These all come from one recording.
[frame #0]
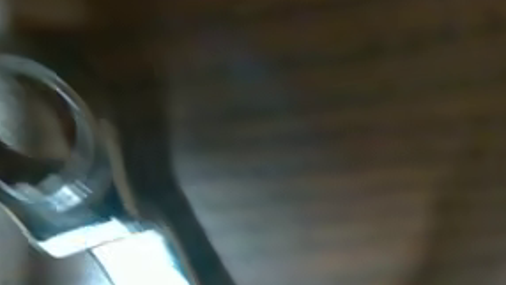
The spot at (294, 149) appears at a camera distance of three inches.
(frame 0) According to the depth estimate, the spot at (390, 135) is three inches from the camera.
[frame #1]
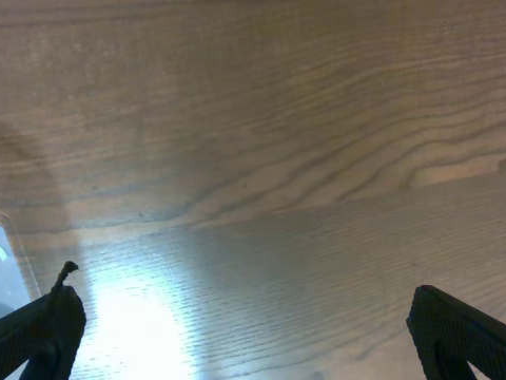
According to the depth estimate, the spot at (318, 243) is fourteen inches from the camera.
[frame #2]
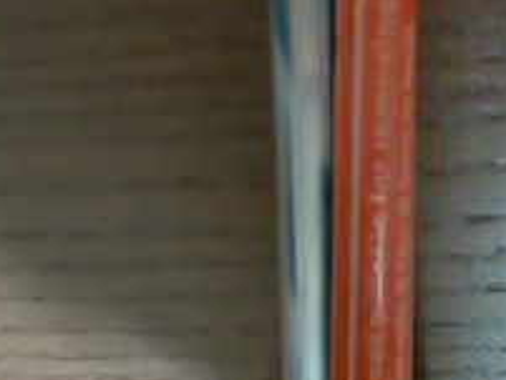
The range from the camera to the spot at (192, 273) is four inches.
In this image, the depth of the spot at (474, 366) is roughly four inches.
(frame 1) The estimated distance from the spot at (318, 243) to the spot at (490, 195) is eight inches.
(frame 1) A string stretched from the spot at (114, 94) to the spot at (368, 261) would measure twelve inches.
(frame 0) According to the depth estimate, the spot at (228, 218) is three inches from the camera.
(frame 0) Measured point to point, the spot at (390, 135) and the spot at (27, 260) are two inches apart.
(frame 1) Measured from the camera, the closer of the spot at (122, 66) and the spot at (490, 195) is the spot at (122, 66).
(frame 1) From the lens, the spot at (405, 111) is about thirteen inches away.
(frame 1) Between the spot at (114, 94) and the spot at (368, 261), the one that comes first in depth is the spot at (114, 94).
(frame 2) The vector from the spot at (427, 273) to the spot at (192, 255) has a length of one inch.
